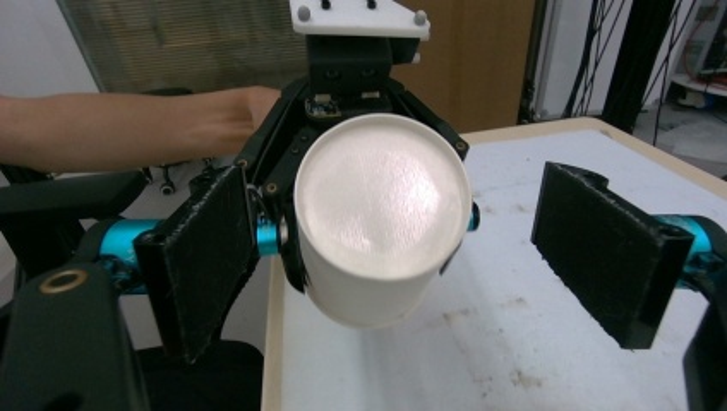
1. Pixel (588, 180): less than 1.7 inches from camera? Format: JSON
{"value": false}
2. If you stretched a string from pixel (371, 141) straight to pixel (588, 180), how long would it be (inches)? Format: JSON
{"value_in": 2.4}
3. How far apart are pixel (650, 204) and pixel (614, 71) in real space, point to point (inches)? Format: JSON
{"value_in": 42.3}
4. Compute the depth of pixel (650, 204) in camera coordinates. (Unit: inches) Format: JSON
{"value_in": 17.0}
